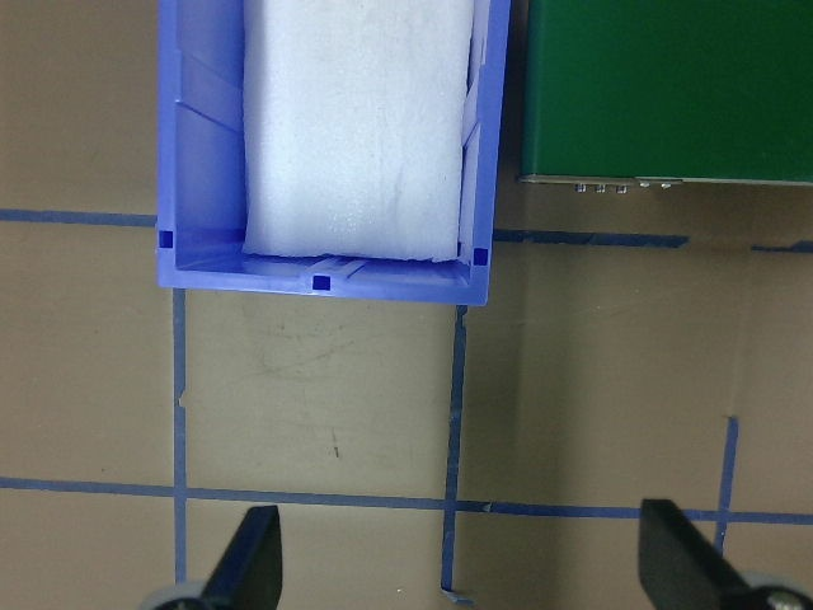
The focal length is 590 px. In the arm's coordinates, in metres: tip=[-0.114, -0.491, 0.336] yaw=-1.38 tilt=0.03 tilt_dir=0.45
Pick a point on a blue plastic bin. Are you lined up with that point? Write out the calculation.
Blue plastic bin: pixel (201, 158)
Where the gripper would land: (430, 339)
Offset right in the picture: about -0.148 m
Offset up in the picture: about 0.137 m
Picture right, in the arm's axes = (cos(yaw), sin(yaw)) = (cos(-1.38), sin(-1.38)) = (0.190, -0.982)
Picture up, in the arm's axes = (-sin(yaw), cos(yaw)) = (0.982, 0.190)
Move = offset right * picture right + offset up * picture up = -0.148 * (0.190, -0.982) + 0.137 * (0.982, 0.190) = (0.106, 0.171) m
New position = tip + move = (-0.114, -0.491) + (0.106, 0.171) = (-0.008, -0.320) m
Length of the move = sqrt(0.106^2 + 0.171^2) = 0.201 m
Lined up (within 0.02 m)? 0.201 >= 0.02, so no
